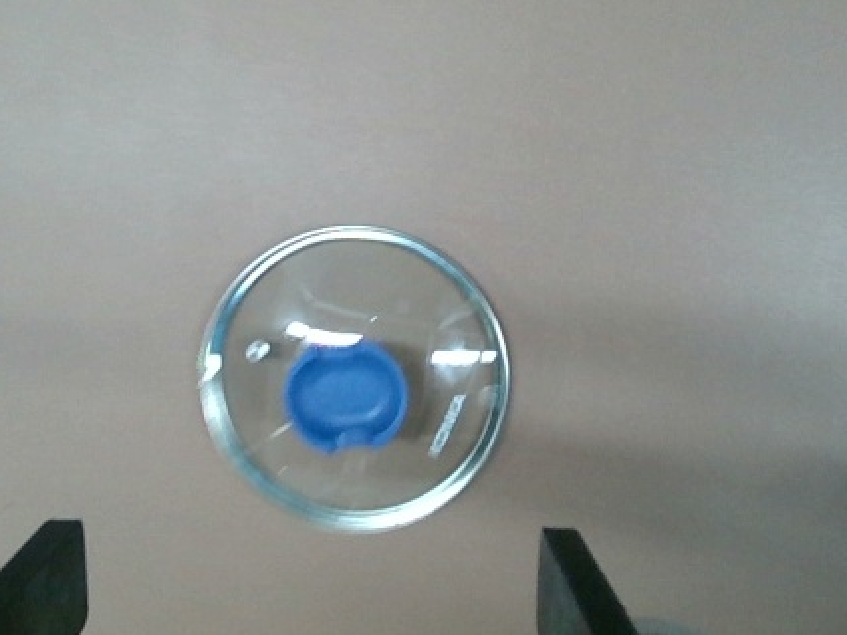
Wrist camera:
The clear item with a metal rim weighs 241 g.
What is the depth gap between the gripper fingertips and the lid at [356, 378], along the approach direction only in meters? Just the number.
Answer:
0.223
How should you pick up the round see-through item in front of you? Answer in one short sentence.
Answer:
Grip it gently by the raised knob in its middle and lift it level, since it may be breakable glass.
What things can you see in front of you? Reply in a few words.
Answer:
a clear lid with a blue knob, a plain brownish surface, two dark gripper fingers
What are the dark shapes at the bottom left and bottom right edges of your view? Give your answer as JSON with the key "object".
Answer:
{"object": "gripper fingers"}
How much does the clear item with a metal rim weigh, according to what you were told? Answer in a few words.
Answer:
241 g
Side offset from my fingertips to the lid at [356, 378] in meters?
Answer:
0.007 right
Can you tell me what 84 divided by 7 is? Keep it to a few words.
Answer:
12
